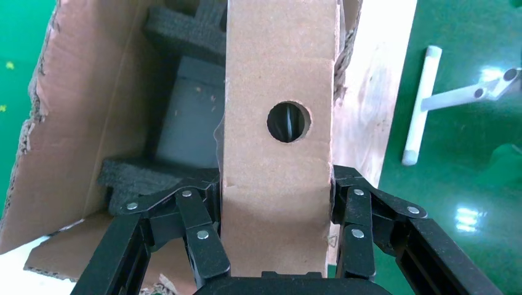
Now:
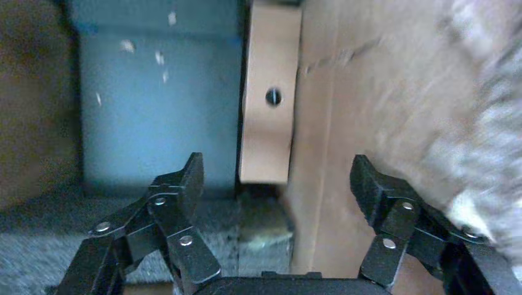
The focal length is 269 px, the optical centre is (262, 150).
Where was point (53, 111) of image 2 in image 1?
[150, 114]
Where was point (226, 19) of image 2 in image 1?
hidden
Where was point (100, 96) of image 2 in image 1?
[177, 111]
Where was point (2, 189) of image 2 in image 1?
[124, 147]
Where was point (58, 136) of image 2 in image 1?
[148, 128]
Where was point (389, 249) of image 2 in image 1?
on the gripper
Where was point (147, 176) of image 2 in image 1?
[189, 160]
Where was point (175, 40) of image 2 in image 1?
[223, 91]
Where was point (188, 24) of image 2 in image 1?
hidden
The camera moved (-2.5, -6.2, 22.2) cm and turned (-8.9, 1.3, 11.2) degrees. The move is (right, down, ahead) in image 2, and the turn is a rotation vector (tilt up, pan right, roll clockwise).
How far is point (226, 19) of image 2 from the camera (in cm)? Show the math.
Match in image 1: hidden, so can't triangulate
Estimated depth ≈ 27.7 cm
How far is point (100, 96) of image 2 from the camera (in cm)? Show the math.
Match in image 1: (177, 111)
Lens distortion: small
With the camera's turn undone = (177, 111) rotated by (8.9, -1.3, -11.2) degrees = (157, 86)
Shift in x = 157 − 100 = 57 px
Pixels from centre = 157 − 262 = -105 px
Depth = (focal length × move right − pixels from centre × move ahead) / shift = (269 × (-2.5) − (-105) × 22.2) / 57 = (-672.5 − (-2331)) / 57 = 1658.5 / 57 = 29.1 cm
